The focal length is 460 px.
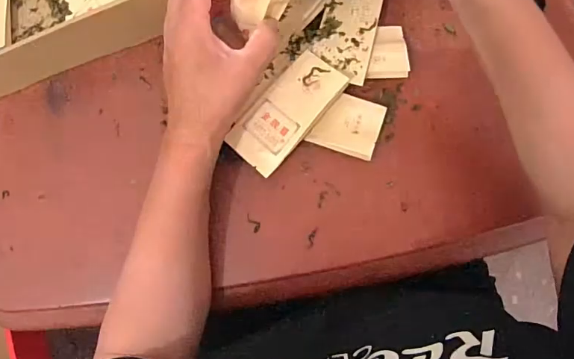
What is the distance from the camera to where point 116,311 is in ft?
1.144

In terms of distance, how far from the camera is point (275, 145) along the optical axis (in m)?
0.391

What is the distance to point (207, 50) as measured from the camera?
327 millimetres

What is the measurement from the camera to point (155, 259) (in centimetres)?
35.2

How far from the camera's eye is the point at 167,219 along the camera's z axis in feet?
1.163

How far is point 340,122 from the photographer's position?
41.0 centimetres

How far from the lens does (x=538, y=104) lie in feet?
0.936

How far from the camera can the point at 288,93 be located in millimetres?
397

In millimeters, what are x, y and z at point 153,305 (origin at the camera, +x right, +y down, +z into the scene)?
(-106, 101, 346)

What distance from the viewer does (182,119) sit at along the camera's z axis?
0.343 m
